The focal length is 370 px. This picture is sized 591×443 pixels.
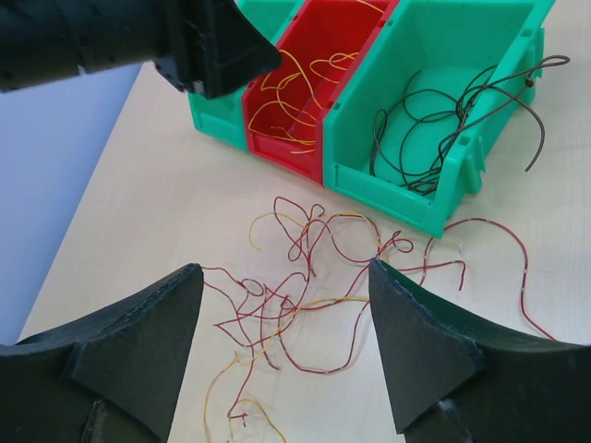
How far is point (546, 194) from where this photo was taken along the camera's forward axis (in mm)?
277

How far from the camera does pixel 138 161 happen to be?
604 mm

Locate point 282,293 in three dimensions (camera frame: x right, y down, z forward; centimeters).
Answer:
(-1.5, 6.9, 36.3)

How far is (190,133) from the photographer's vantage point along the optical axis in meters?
0.554

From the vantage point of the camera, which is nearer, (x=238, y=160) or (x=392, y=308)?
(x=392, y=308)

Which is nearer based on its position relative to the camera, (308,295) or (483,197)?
(483,197)

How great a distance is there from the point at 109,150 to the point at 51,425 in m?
0.704

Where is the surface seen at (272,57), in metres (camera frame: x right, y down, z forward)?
(-0.021, -0.140, 0.306)

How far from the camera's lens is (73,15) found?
20.9cm

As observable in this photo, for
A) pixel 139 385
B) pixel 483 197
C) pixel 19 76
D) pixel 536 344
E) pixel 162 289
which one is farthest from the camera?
pixel 483 197

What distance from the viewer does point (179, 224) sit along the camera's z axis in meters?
0.485

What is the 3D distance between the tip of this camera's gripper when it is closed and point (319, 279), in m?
0.203

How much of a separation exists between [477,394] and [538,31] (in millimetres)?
283

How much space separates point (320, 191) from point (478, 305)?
0.613ft

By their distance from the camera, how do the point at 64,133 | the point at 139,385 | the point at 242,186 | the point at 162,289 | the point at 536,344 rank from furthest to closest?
the point at 64,133, the point at 242,186, the point at 162,289, the point at 139,385, the point at 536,344

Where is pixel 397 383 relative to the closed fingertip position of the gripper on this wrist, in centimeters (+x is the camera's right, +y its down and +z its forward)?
(3.5, 2.9, -4.0)

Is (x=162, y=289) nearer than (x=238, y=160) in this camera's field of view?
Yes

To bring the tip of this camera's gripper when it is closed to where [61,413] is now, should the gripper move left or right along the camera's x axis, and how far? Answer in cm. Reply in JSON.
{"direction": "left", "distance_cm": 3.6}

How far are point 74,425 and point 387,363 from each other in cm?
9.0

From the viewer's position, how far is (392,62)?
1.083 ft

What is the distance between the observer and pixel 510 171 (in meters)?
0.296

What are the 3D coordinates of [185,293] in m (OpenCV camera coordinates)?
(-0.039, 0.024, 0.126)

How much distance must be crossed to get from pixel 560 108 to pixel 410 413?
0.308 meters

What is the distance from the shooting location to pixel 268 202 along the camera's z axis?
419mm

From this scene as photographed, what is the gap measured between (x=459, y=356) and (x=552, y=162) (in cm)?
28.4

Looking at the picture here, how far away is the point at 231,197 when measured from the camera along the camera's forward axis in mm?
454

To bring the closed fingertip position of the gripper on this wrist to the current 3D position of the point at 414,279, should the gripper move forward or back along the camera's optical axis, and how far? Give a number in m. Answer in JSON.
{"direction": "forward", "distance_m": 0.154}
